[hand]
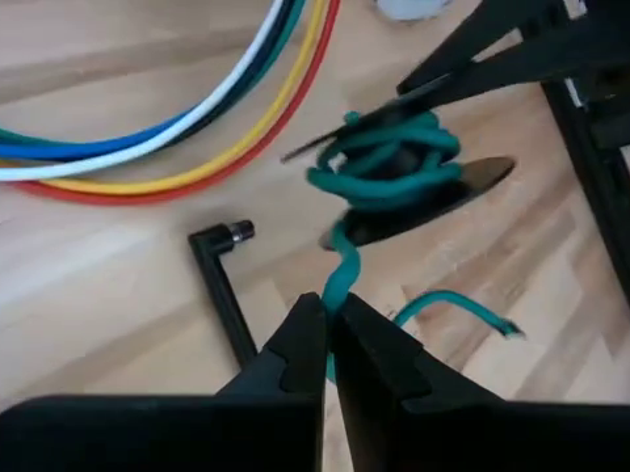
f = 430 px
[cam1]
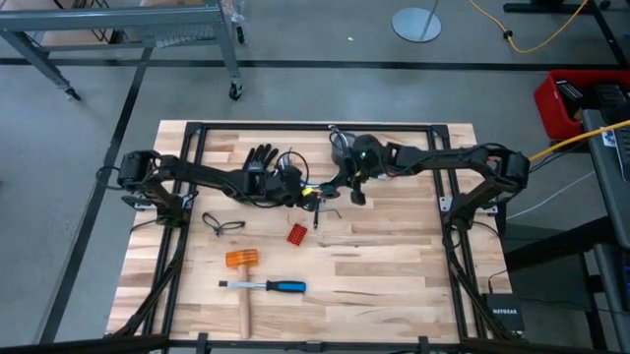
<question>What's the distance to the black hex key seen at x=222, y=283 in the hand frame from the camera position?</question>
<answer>~19.5 centimetres</answer>
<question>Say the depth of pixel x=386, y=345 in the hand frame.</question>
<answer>~7.5 centimetres</answer>
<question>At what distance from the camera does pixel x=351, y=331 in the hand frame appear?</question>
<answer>~8.1 centimetres</answer>
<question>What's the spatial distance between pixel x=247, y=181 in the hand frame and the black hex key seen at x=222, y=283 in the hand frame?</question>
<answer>~5.8 centimetres</answer>
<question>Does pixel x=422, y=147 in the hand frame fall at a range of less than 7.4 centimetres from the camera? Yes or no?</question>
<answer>no</answer>
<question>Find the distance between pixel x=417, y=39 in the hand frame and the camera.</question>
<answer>~33.7 centimetres</answer>
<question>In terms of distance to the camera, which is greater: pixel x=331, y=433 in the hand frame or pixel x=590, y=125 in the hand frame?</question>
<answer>pixel x=590, y=125 in the hand frame</answer>
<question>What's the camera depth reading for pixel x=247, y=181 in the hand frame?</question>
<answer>~22.2 centimetres</answer>
